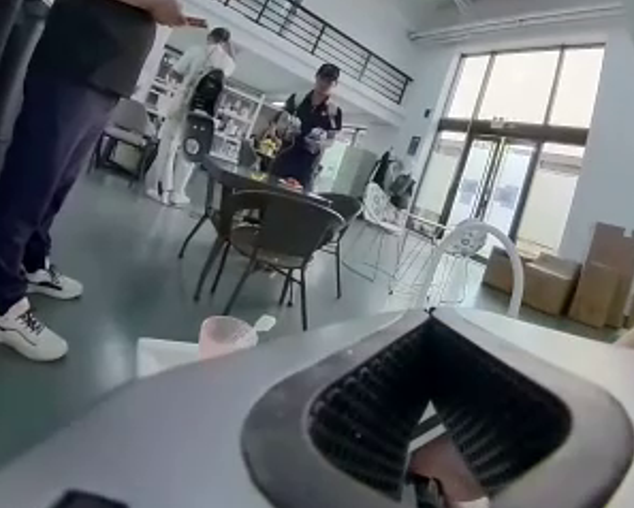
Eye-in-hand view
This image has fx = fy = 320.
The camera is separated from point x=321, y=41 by 5.2 m.
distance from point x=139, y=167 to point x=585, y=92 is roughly 6.0 m
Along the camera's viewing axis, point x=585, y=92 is 3.3 m out.
